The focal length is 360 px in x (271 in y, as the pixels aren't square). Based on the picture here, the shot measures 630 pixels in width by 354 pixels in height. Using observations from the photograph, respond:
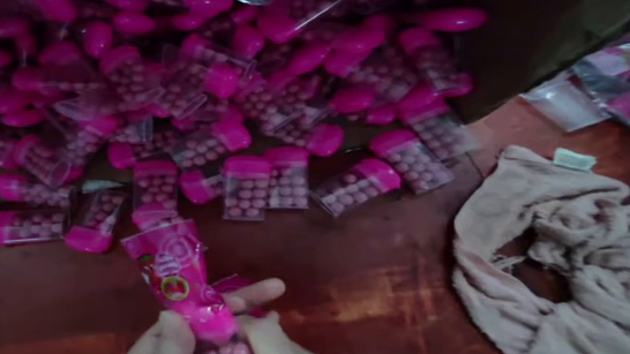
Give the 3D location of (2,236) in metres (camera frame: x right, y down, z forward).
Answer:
(-0.259, 0.071, 0.251)

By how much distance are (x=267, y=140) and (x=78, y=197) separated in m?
0.186

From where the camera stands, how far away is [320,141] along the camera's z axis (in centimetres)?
32.5

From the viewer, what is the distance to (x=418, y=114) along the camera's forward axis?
0.345 meters

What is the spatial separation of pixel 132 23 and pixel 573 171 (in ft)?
1.268

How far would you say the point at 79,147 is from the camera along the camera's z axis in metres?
0.270

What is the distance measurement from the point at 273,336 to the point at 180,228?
8.2 centimetres

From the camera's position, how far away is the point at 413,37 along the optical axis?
296 millimetres

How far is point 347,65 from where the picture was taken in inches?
11.51

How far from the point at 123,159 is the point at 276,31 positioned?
0.191 meters

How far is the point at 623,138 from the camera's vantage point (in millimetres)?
390

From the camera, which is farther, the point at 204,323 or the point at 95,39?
the point at 95,39

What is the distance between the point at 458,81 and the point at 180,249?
10.52 inches

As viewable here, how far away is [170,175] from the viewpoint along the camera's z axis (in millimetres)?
293

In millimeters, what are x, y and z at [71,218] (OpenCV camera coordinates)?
(-211, 51, 279)

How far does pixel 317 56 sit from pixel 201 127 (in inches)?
4.99

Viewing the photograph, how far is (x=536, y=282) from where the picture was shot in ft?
1.073

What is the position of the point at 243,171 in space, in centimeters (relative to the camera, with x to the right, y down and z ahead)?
(-5.9, -0.5, 29.6)

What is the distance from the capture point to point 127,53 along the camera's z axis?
0.256 m
